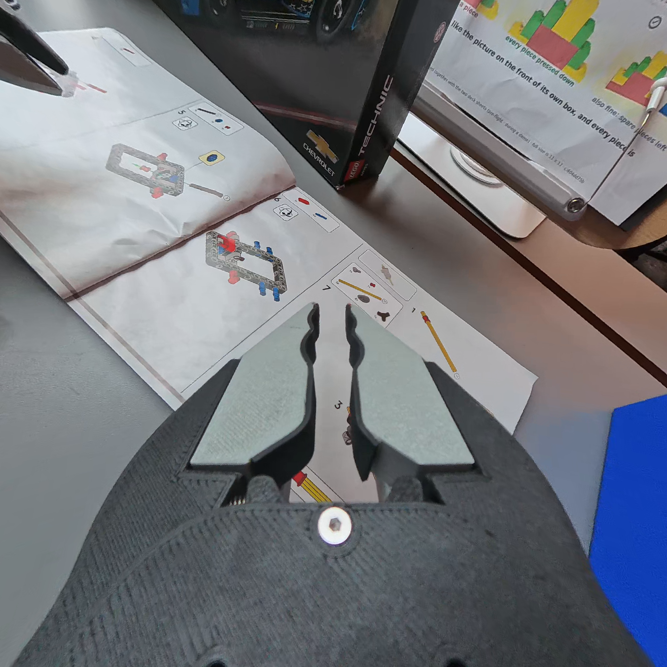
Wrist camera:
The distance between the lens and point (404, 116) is 9.8 inches.
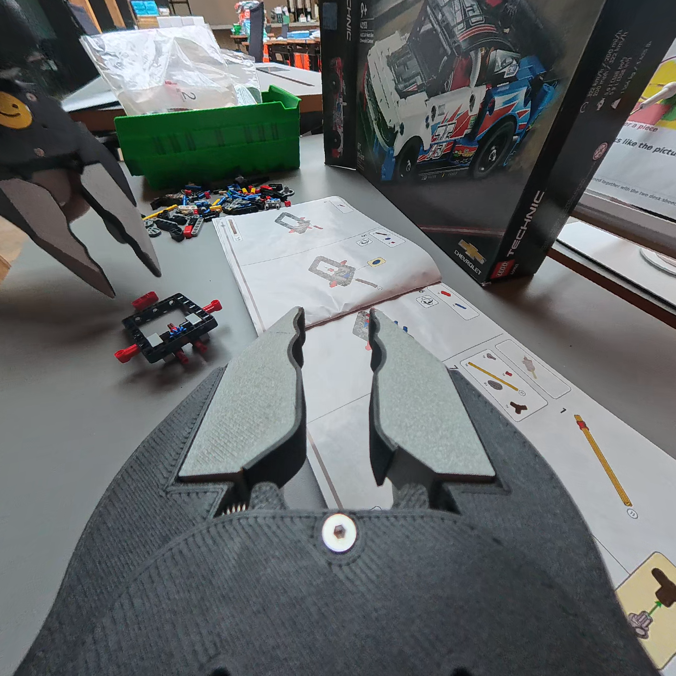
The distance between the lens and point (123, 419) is 7.9 inches.
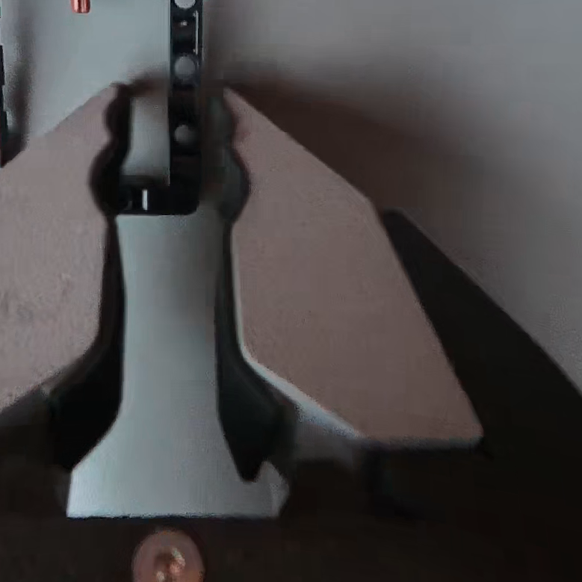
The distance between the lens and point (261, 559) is 2.3 inches.
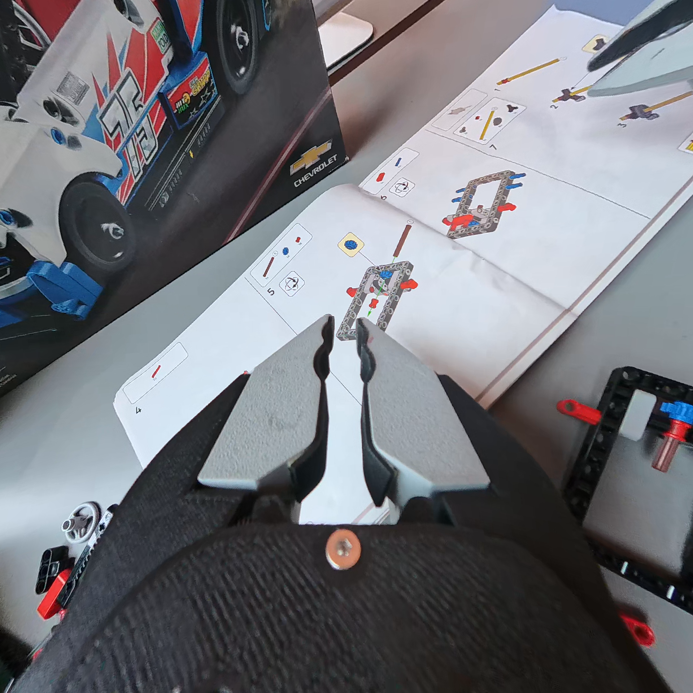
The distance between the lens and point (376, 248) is 8.3 inches.
